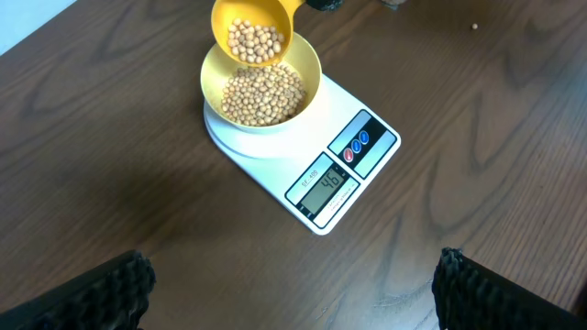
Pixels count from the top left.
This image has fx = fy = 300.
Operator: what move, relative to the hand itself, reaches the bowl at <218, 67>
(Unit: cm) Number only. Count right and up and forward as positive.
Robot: (-8.2, 2.7, 25.7)
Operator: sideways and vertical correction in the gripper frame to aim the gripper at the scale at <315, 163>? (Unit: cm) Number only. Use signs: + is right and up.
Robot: (2.1, -7.0)
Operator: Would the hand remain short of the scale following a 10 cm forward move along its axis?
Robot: yes
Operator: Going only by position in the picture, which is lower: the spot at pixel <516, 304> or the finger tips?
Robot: the spot at pixel <516, 304>
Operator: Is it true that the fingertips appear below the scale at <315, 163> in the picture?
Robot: yes
